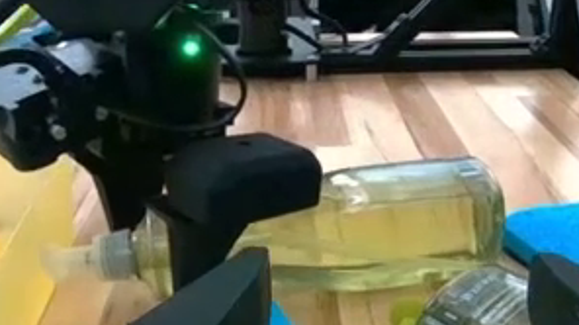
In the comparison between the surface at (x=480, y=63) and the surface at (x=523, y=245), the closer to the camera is the surface at (x=523, y=245).
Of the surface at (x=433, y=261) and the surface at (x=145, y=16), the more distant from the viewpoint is the surface at (x=433, y=261).
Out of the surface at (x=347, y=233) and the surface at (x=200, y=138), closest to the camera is the surface at (x=200, y=138).
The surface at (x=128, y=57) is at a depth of 10.6 inches.
